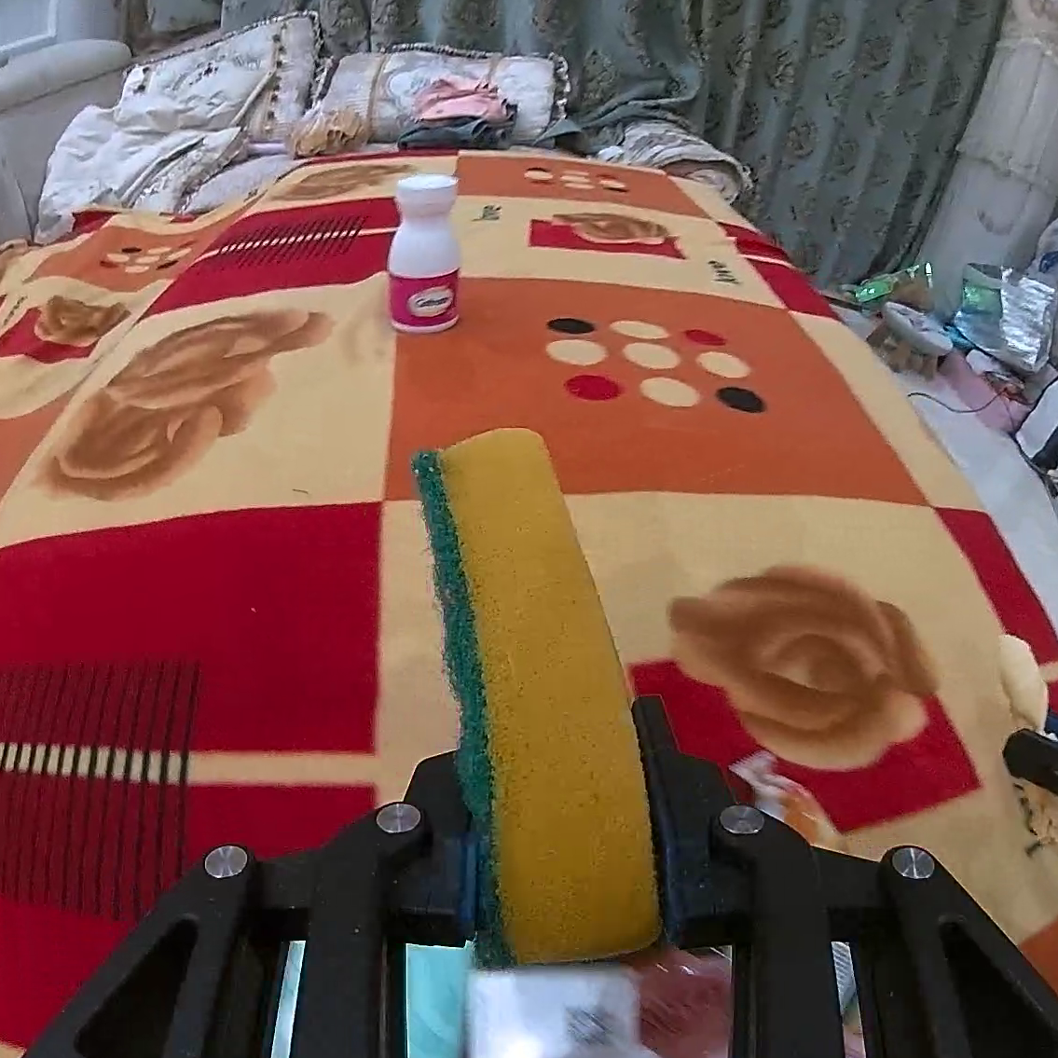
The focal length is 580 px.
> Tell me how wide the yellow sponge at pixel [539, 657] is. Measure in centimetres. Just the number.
2.7
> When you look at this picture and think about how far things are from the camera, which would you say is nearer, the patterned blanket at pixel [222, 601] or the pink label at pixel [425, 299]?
patterned blanket
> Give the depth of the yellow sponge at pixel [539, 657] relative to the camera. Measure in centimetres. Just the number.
9.0
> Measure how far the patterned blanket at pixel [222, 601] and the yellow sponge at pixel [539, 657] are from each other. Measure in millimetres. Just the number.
191
